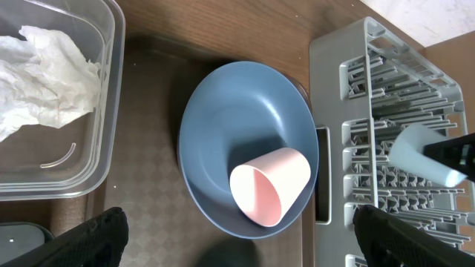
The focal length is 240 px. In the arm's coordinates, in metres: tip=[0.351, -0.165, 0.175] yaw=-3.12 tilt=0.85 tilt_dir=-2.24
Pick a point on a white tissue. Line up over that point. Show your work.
White tissue: pixel (50, 81)
Spot straight below the gripper: (131, 190)
Offset right in the image ≈ -0.071 m
Offset up in the image ≈ 0.078 m
Image right, in the arm's axes = (cos(yaw), sin(yaw)) = (cos(-3.12), sin(-3.12)) = (-1.000, -0.022)
Image up, in the arm's axes = (-sin(yaw), cos(yaw)) = (0.022, -1.000)
Move = offset right * image right + offset up * image up = -0.071 * (-1.000, -0.022) + 0.078 * (0.022, -1.000) = (0.073, -0.076) m
Goal = tip + move = (0.351, -0.165) + (0.073, -0.076) = (0.424, -0.241) m
Distance to move = sqrt(0.073^2 + (-0.076)^2) = 0.105 m
Lined up before moving (within 0.02 m)? 0.105 >= 0.02, so no
